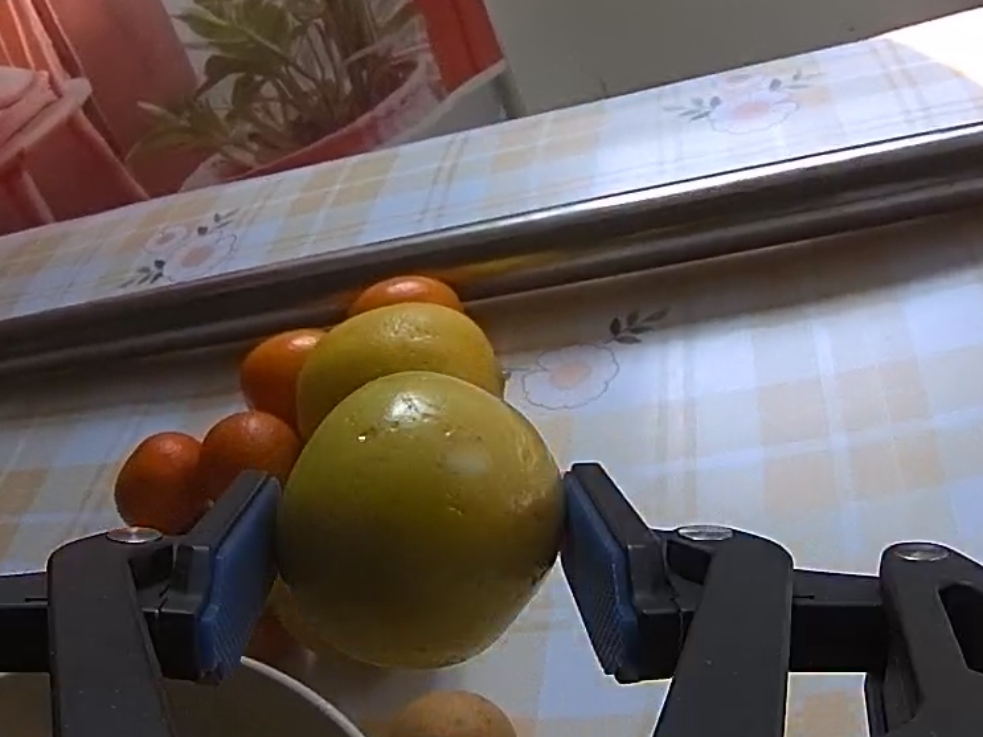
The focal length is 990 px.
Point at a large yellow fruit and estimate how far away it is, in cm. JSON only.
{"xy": [417, 531], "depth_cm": 12.6}
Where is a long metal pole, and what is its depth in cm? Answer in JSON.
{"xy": [910, 177], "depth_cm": 29.4}
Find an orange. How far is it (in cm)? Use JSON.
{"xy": [160, 494], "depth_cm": 29.9}
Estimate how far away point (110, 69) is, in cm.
100.1
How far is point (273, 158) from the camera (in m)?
1.130
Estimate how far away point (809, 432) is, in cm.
25.5
